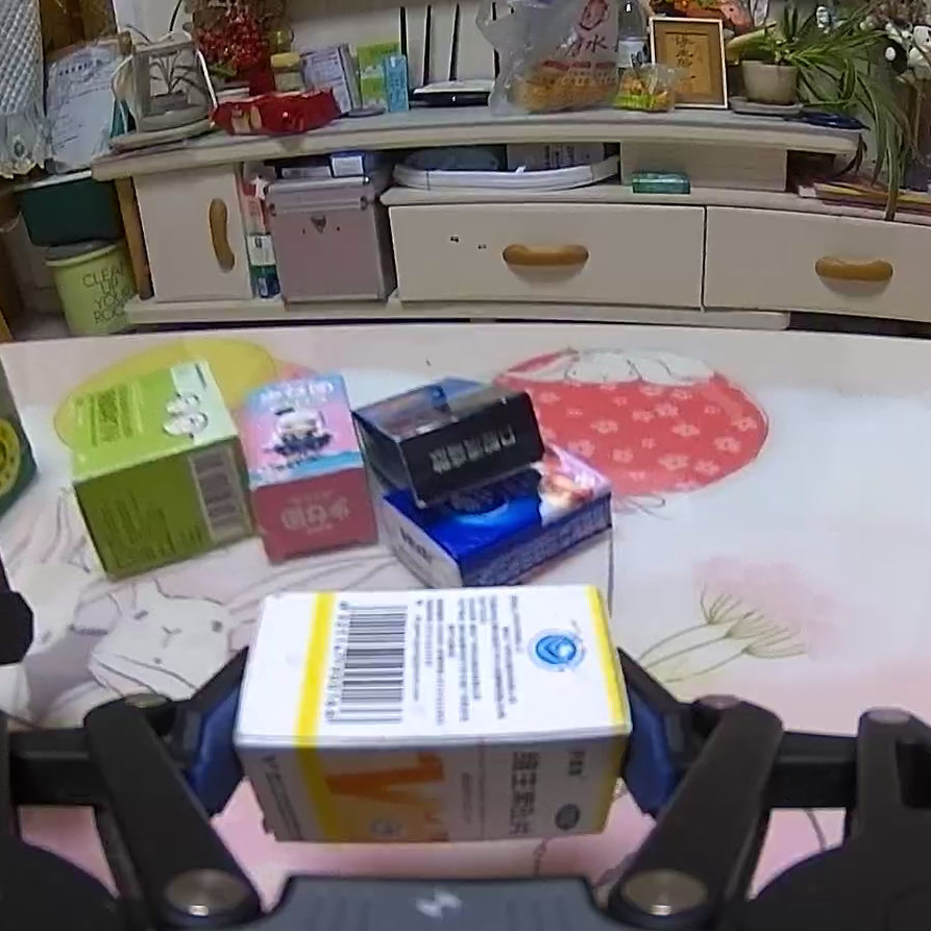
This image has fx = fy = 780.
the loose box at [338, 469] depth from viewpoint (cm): 26.7
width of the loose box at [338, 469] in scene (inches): 1.6
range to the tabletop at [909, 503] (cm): 26.8
